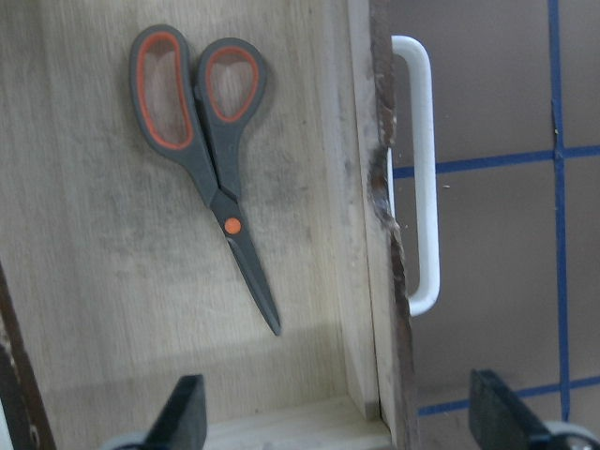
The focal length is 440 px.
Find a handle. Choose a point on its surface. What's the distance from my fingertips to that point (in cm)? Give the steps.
Where the fingertips would meet: at (334, 383), depth: about 16.0 cm
Handle: at (405, 46), depth: about 23.9 cm
Ahead = object depth - fingertip depth = 23.9 - 16.0 = 7.9 cm
Right of the fingertips: about 4.5 cm
Down from the fingertips: about -15.7 cm
Distance = sqrt(ahead^2 + right^2 + down^2) = sqrt(7.9^2 + 4.5^2 + (-15.7)^2) = 18.1 cm
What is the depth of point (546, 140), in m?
0.408
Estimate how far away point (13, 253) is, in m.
0.248
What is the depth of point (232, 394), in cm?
28.5
